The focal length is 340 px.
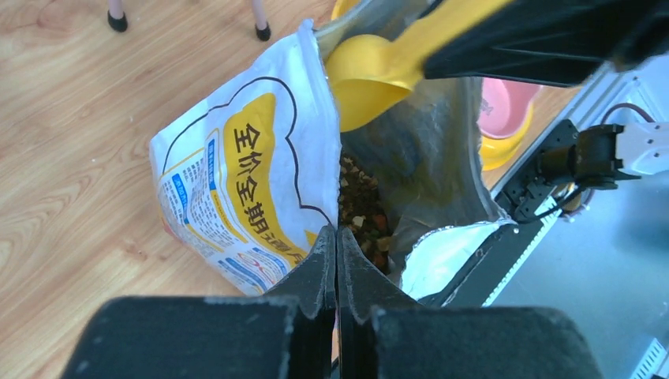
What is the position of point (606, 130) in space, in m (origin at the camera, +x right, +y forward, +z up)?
(0.367, 0.466, 0.086)

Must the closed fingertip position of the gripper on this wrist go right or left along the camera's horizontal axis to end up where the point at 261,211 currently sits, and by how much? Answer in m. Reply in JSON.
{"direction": "left", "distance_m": 0.042}

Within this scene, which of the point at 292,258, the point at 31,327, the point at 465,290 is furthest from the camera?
the point at 465,290

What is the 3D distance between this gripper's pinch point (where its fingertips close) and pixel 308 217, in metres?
0.020

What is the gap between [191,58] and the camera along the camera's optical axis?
0.434 meters

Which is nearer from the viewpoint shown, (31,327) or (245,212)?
(245,212)

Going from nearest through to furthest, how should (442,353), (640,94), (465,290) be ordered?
(442,353), (465,290), (640,94)

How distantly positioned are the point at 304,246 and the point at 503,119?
499 mm

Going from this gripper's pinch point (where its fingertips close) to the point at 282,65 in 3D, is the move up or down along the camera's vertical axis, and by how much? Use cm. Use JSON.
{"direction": "up", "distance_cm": 8.5}

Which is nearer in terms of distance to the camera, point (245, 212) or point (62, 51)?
point (245, 212)

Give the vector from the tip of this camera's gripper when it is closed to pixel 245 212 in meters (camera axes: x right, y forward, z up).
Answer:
(-0.053, 0.048, 0.006)

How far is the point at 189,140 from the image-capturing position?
0.237m

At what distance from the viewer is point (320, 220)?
155mm

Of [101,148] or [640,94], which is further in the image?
[640,94]

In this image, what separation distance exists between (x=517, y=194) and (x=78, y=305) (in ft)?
2.095

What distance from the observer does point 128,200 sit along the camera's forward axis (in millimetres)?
405

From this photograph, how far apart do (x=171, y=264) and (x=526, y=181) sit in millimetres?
559

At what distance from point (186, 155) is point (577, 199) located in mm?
650

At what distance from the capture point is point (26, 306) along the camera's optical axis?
1.214ft

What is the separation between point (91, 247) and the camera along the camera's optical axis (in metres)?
0.391

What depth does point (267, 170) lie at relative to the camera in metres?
0.182

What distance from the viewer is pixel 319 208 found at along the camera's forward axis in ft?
0.510

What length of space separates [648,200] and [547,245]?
0.279 metres

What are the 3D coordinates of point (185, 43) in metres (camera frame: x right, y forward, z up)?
(-0.198, 0.433, 0.192)

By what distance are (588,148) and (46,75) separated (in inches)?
27.69

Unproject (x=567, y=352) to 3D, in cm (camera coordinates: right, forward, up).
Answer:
(2.1, 3.1, -1.5)

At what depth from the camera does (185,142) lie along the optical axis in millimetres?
239
